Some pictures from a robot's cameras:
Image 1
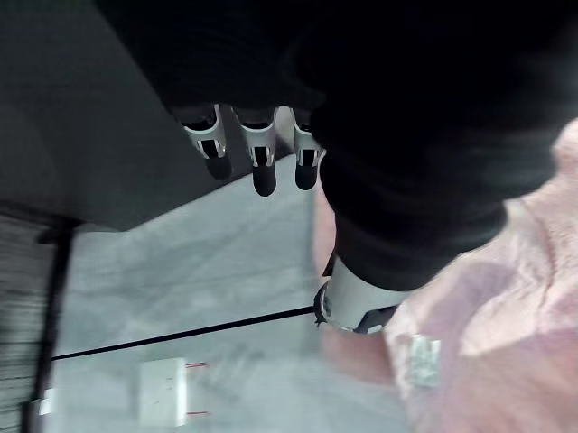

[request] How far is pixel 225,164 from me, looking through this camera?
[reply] 6.7 in
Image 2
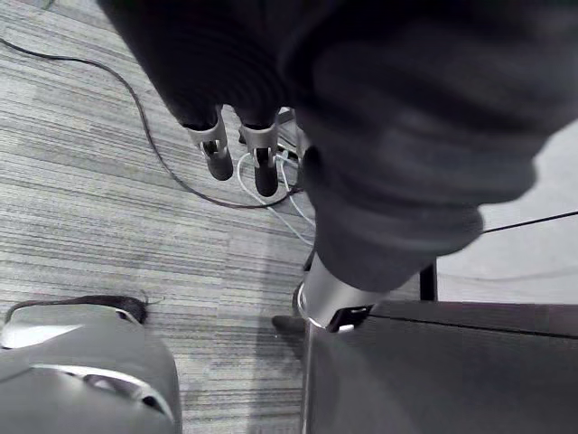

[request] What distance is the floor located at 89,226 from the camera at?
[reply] 21.3 in
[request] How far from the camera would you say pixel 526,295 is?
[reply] 22.9 in
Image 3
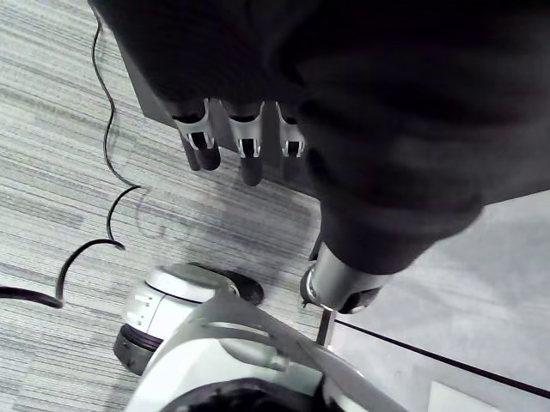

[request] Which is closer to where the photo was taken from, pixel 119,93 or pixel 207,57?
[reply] pixel 207,57
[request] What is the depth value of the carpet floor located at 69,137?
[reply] 22.3 in
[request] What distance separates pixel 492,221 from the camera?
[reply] 14.0 in
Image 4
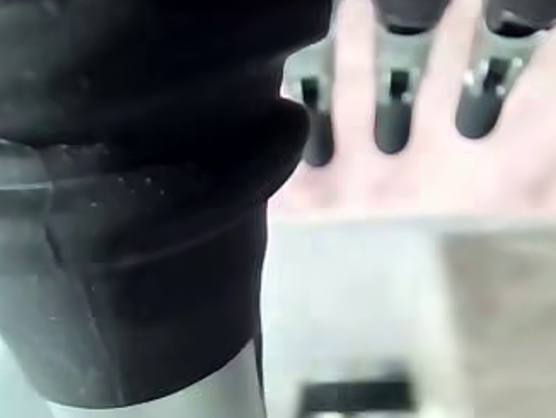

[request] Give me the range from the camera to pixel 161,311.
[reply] 2.7 in
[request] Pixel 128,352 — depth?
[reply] 2.8 in
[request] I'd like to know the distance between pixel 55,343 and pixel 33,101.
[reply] 1.3 in
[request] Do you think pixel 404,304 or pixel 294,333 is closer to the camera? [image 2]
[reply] pixel 404,304
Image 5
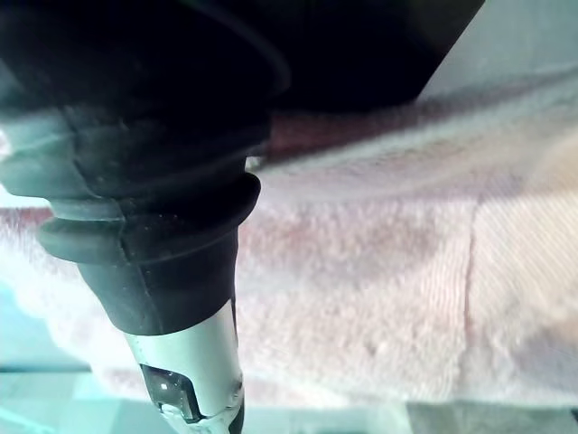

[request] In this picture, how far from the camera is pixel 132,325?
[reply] 2.4 in
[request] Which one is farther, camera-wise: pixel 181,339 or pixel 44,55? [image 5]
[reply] pixel 181,339
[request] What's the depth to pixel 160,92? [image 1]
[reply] 3.1 in
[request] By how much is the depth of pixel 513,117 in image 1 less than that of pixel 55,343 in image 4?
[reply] 0.9 in
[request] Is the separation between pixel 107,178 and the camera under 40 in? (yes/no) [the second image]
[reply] yes
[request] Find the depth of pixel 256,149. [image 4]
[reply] 2.6 in
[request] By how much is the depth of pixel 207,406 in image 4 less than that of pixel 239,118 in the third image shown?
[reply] 3.3 in
